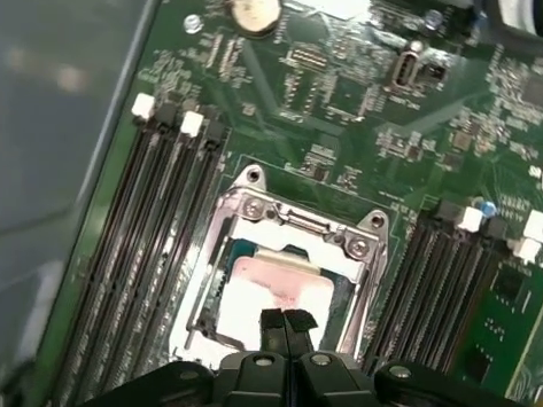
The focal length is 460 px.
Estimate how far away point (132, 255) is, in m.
0.196
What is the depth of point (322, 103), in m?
0.193
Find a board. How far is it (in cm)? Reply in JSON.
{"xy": [344, 140], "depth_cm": 19.3}
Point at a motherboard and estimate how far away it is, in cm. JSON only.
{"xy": [326, 154], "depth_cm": 19.3}
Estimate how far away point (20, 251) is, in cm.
15.6
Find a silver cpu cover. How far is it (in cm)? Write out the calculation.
Pixel: (273, 253)
Edges: (198, 255), (367, 314)
Size in pixels = √((367 − 198)² + (314 − 255)²) = 179 px
Physical size ≈ 7.6 cm
Distance = focal length × physical size / size in pixels = 460 × 7.6 / 179 = 19.5 cm
